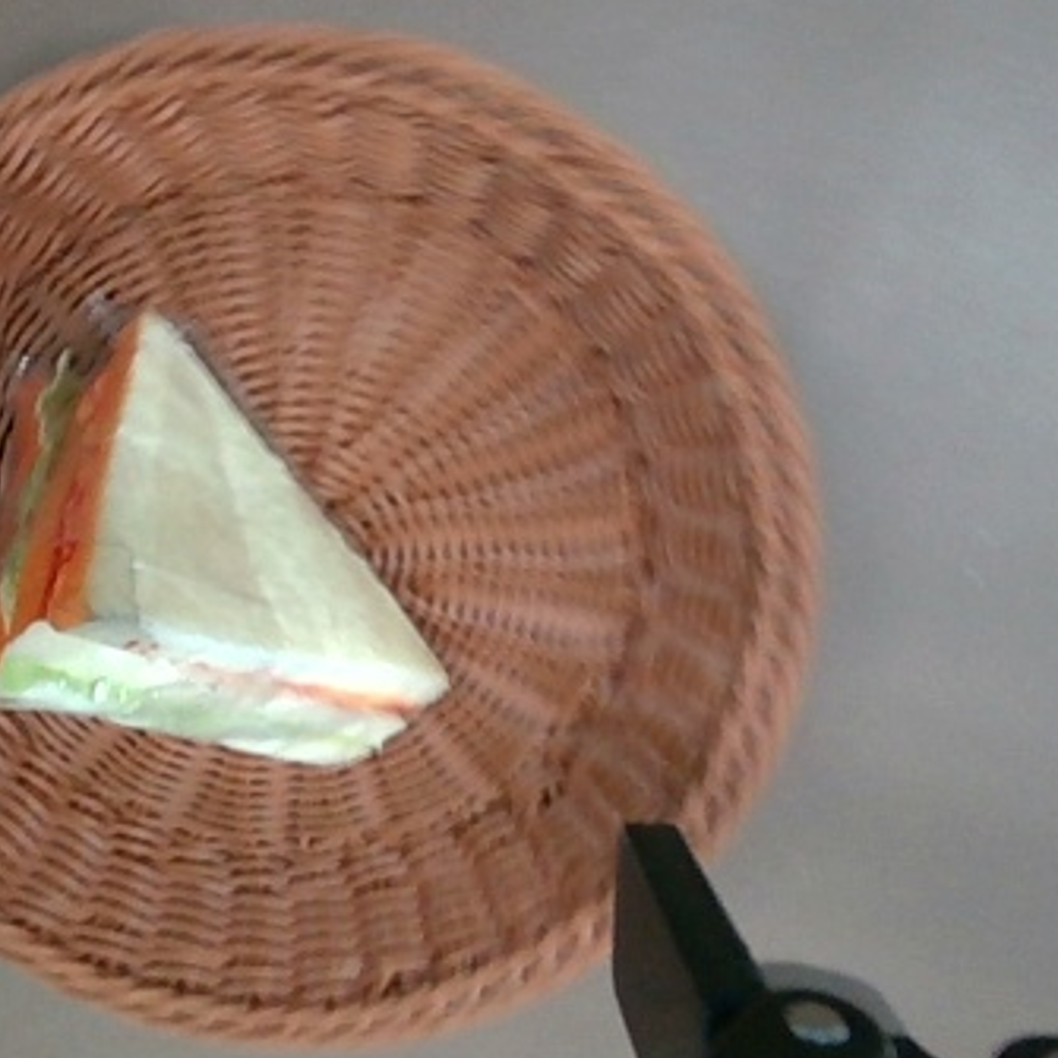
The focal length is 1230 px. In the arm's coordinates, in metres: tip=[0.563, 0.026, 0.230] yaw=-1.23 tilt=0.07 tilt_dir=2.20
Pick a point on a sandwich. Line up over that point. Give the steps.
Sandwich: at (194, 570)
Spot straight below the gripper: (356, 493)
Error right in the picture ≈ -0.034 m
Error up in the picture ≈ -0.001 m
Picture right, in the arm's axes = (cos(yaw), sin(yaw)) = (cos(-1.23), sin(-1.23)) = (0.334, -0.942)
Picture up, in the arm's axes = (-sin(yaw), cos(yaw)) = (0.942, 0.334)
Move = error right * picture right + error up * picture up = -0.034 * (0.334, -0.942) + (-0.001) * (0.942, 0.334) = (-0.012, 0.032) m
New position = tip + move = (0.563, 0.026) + (-0.012, 0.032) = (0.551, 0.058) m
Length of the move = sqrt((-0.012)^2 + 0.032^2) = 0.034 m
Lined up before the move (within 0.02 m)? 0.034 >= 0.02, so no
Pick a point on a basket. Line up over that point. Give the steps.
Basket: at (570, 307)
Spot straight below the gripper: (356, 493)
Error right in the picture ≈ 0.062 m
Error up in the picture ≈ 0.055 m
Picture right, in the arm's axes = (cos(yaw), sin(yaw)) = (cos(-1.23), sin(-1.23)) = (0.334, -0.942)
Picture up, in the arm's axes = (-sin(yaw), cos(yaw)) = (0.942, 0.334)
Move = error right * picture right + error up * picture up = 0.062 * (0.334, -0.942) + 0.055 * (0.942, 0.334) = (0.073, -0.040) m
New position = tip + move = (0.563, 0.026) + (0.073, -0.040) = (0.636, -0.014) m
Length of the move = sqrt(0.073^2 + (-0.040)^2) = 0.083 m
Lined up before the move (within 0.02 m)? 0.083 >= 0.02, so no
